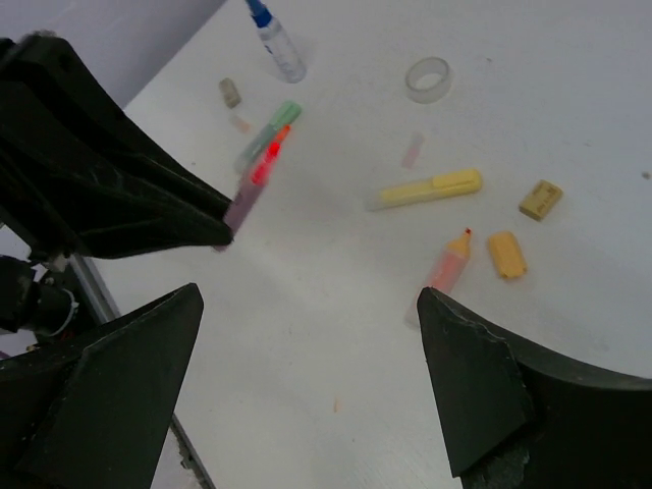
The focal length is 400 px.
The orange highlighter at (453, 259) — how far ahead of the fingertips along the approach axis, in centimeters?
14.6
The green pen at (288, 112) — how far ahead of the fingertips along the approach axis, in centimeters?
39.0
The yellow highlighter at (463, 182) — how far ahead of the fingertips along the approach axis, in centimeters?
21.6
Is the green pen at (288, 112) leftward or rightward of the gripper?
left
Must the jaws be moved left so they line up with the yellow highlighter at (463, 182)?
no
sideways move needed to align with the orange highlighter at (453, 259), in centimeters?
12.3 right
